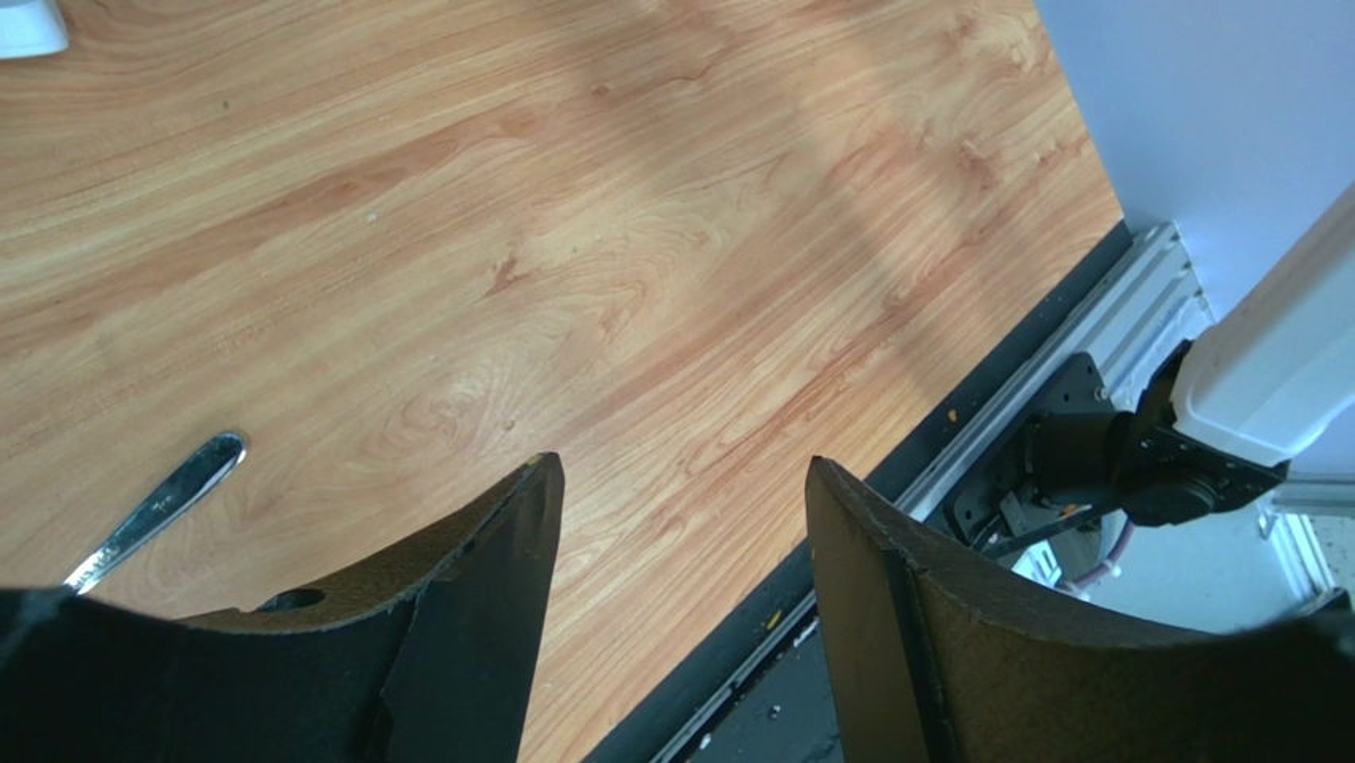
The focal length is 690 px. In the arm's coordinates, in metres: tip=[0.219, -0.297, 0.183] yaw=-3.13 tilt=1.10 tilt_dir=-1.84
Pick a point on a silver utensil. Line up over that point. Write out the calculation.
Silver utensil: pixel (218, 457)
Where the gripper would land: (490, 481)
Gap right in the picture ≈ -0.102 m
Gap up in the picture ≈ 0.007 m
Picture right, in the arm's axes = (cos(yaw), sin(yaw)) = (cos(-3.13), sin(-3.13)) = (-1.000, -0.012)
Picture up, in the arm's axes = (-sin(yaw), cos(yaw)) = (0.012, -1.000)
Move = gap right × picture right + gap up × picture up = -0.102 × (-1.000, -0.012) + 0.007 × (0.012, -1.000) = (0.102, -0.006) m
New position = tip + move = (0.219, -0.297) + (0.102, -0.006) = (0.321, -0.303) m
Distance to move = √(0.102² + (-0.006)²) = 0.102 m
Lined up to begin with (within 0.02 m)? 0.102 ≥ 0.02, so no
